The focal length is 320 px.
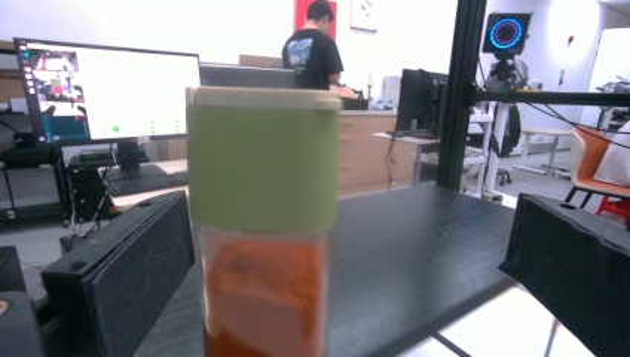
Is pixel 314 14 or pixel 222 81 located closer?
pixel 222 81

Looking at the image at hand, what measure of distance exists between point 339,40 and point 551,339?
3.283 metres

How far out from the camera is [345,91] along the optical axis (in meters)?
3.014

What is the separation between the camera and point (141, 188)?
1165 millimetres

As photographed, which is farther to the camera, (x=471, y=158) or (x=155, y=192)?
(x=471, y=158)

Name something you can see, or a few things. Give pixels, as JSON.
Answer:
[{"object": "jar", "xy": [262, 223]}]

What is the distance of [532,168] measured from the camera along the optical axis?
4.364 m

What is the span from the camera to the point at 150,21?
7.825ft

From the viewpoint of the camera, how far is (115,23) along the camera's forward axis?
2.279m

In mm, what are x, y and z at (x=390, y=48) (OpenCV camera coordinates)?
(859, -1469, 3632)

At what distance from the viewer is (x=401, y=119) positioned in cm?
194.5

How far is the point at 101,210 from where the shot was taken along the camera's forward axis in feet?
7.364

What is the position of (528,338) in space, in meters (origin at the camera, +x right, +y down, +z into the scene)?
(0.319, 0.239, 0.476)

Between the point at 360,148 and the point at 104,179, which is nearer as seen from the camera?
the point at 104,179

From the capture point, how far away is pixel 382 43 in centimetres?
356.9

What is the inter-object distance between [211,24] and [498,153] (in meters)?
2.620

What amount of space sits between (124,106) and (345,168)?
6.698 ft

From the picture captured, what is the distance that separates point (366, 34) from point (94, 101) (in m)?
2.938
